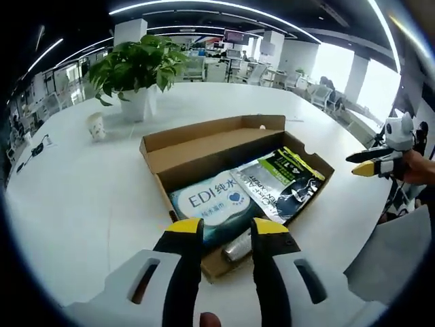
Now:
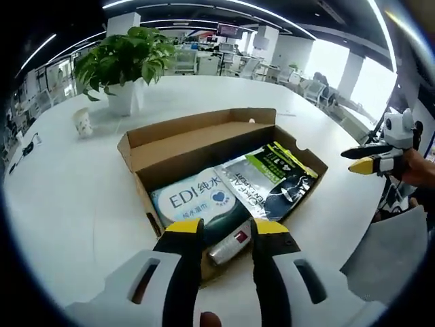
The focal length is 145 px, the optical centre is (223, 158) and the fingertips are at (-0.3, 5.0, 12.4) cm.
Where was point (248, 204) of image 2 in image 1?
[261, 204]
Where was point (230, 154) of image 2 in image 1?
[244, 159]
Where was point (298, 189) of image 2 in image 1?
[307, 191]
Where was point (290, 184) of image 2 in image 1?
[299, 186]
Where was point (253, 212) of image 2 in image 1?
[266, 211]
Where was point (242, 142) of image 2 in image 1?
[255, 147]
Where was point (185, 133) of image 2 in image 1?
[199, 138]
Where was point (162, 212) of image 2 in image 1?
[182, 211]
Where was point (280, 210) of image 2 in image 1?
[291, 209]
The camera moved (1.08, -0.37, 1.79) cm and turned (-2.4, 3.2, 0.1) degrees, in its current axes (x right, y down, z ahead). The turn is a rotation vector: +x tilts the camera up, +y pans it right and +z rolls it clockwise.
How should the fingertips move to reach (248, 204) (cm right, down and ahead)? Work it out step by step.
Same point in image 1: (261, 204)
Lens distortion: small
With the camera's turn undone = (261, 204) rotated by (2.4, -3.2, -0.1) degrees = (252, 197)
Shift in y = 197 - 204 = -7 px, too small to triangulate
Estimated depth ≈ 17.8 cm
Right of the camera ≈ 3.2 cm
Down from the camera ≈ 6.0 cm
From the fingertips = (right, down, depth) - fingertips = (3.2, 6.0, 17.8) - (-0.3, 5.0, 12.4) = (3.5, 1.0, 5.4) cm
If I closed now, would that point be between the fingertips? no
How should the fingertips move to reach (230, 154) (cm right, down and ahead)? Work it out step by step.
Same point in image 1: (244, 159)
Lens distortion: small
With the camera's turn undone = (244, 159) rotated by (2.4, -3.2, -0.1) degrees = (236, 153)
Shift in x = 236 - 230 = 6 px, too small to triangulate
Estimated depth ≈ 25.8 cm
Right of the camera = (x - centre x) × depth / focal length = (230 - 223) × 25.8 / 145 = 1.2 cm
Down from the camera = (y - centre y) × depth / focal length = (154 - 158) × 25.8 / 145 = -0.7 cm
From the fingertips = (right, down, depth) - fingertips = (1.2, -0.7, 25.8) - (-0.3, 5.0, 12.4) = (1.5, -5.7, 13.4) cm
If I closed now, would that point be between the fingertips? no
